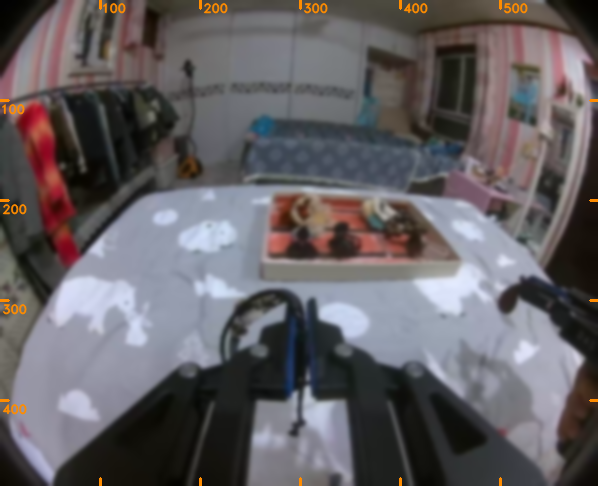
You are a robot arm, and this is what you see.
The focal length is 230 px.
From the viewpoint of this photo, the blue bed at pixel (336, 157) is 149 cm away.
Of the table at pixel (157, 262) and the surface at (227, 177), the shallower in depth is the table at pixel (157, 262).
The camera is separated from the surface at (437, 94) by 252 cm.
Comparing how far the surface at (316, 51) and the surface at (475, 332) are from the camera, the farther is the surface at (316, 51).
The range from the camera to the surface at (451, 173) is 160 cm.
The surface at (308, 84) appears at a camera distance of 276 cm.
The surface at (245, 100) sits 279 cm from the camera.
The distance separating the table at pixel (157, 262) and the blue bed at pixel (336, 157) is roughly 142 cm.
